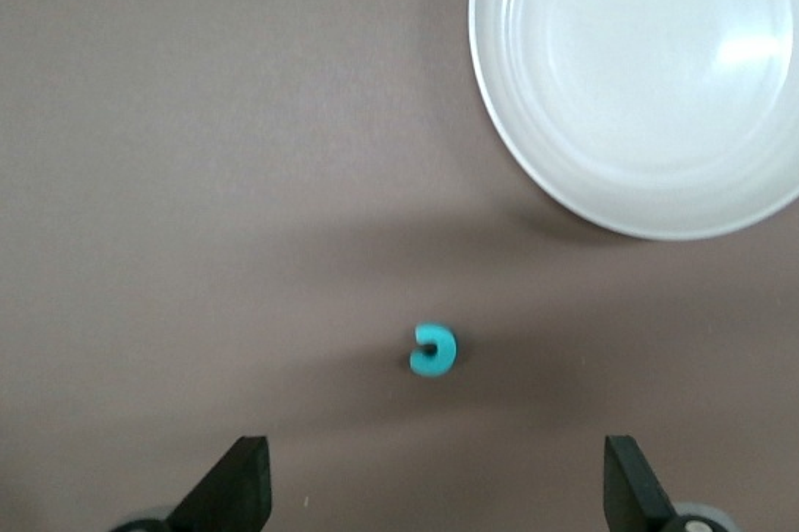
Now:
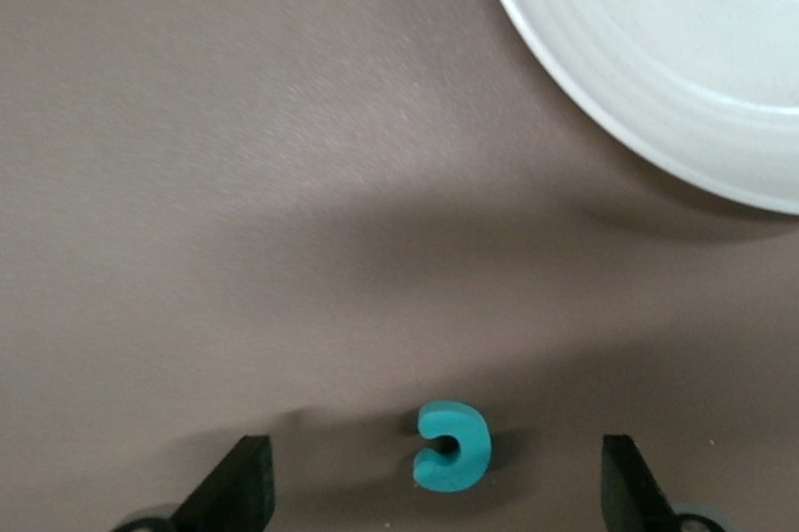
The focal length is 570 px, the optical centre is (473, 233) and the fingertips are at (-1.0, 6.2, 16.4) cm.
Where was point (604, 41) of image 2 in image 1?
[541, 127]
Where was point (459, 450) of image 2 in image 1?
[437, 352]
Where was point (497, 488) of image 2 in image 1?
[458, 377]
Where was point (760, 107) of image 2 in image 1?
[626, 172]
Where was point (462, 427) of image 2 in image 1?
[440, 339]
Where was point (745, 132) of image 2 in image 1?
[615, 187]
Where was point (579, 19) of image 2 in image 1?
[528, 114]
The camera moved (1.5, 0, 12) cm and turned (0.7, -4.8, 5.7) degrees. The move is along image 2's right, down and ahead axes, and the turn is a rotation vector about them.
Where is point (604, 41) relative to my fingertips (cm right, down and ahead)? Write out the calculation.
Same point in image 1: (541, 127)
Lens distortion: small
Without the rotation = (541, 127) rotated by (-0.7, 4.8, -5.7) degrees = (579, 124)
Shift in y = 124 − 41 = 83 px
Pixels from centre = 124 − 233 = -109 px
Depth = (focal length × move down − pixels from centre × move ahead) / shift = (570 × 0 − (-109) × 12) / 83 = (0 − (-1308)) / 83 = 1308 / 83 = 15.8 cm
Right of the camera = (x − centre x) × depth / focal length = (604 − 473) × 15.8 / 570 = 3.6 cm
Down from the camera = (y − centre y) × depth / focal length = (41 − 233) × 15.8 / 570 = -5.3 cm
Offset = (right, down, depth) − fingertips = (3.6, -5.3, 15.8) − (-1.0, 6.2, 16.4) = (4.6, -11.5, -0.6) cm
Between the fingers? no
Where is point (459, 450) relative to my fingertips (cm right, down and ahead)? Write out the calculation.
Same point in image 1: (437, 352)
Lens distortion: small
Without the rotation = (437, 352) rotated by (-0.7, 4.8, -5.7) degrees = (497, 360)
Shift in y = 360 − 450 = -90 px
Pixels from centre = 360 − 233 = 127 px
Depth = (focal length × move down − pixels from centre × move ahead) / shift = (570 × 0 − 127 × 12) / (-90) = (0 − 1524) / (-90) = -1524 / (-90) = 16.9 cm
Right of the camera = (x − centre x) × depth / focal length = (459 − 473) × 16.9 / 570 = -0.4 cm
Down from the camera = (y − centre y) × depth / focal length = (450 − 233) × 16.9 / 570 = 6.4 cm
Offset = (right, down, depth) − fingertips = (-0.4, 6.4, 16.9) − (-1.0, 6.2, 16.4) = (0.6, 0.2, 0.5) cm
Between the fingers? yes
